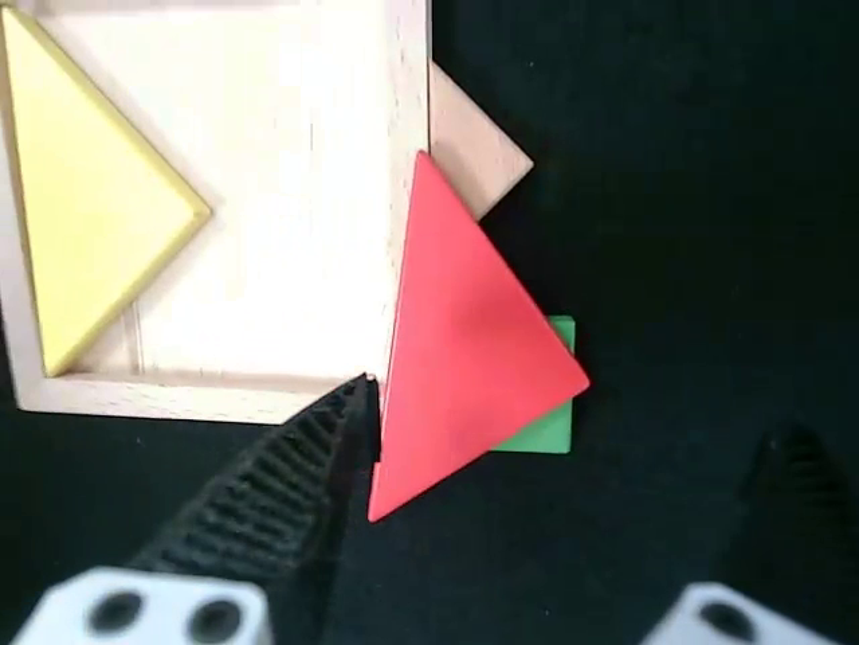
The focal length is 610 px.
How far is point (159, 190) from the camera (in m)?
0.161
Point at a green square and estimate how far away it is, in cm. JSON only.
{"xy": [544, 427], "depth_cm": 15.9}
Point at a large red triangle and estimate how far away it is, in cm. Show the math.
Location: (463, 350)
Edges: (393, 336), (580, 364)
Span in the image = √((580 − 393)² + (364 − 336)²) = 189 px
Physical span ≈ 4.7 cm
Distance = focal length × physical span / span in the image = 610 × 4.7 / 189 = 15.2 cm
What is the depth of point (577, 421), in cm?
16.2
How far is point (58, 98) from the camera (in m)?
0.159
